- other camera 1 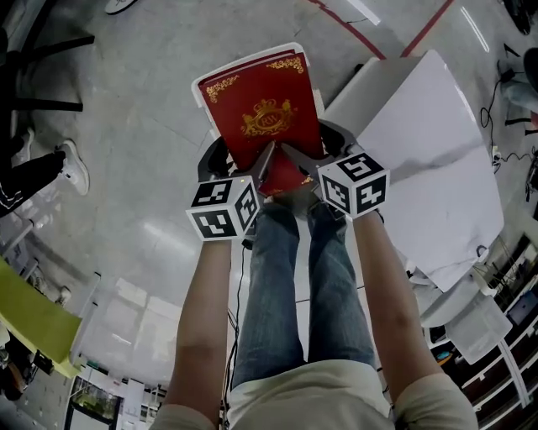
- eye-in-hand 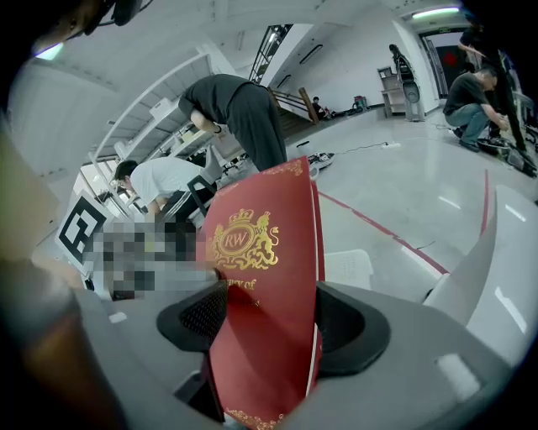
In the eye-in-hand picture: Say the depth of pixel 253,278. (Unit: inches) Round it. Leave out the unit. 4
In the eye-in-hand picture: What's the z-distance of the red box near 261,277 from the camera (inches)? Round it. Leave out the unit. 4
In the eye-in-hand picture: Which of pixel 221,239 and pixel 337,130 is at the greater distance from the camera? pixel 337,130
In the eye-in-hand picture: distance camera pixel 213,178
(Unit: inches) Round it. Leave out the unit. 34
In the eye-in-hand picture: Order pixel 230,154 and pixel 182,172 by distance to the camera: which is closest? pixel 182,172
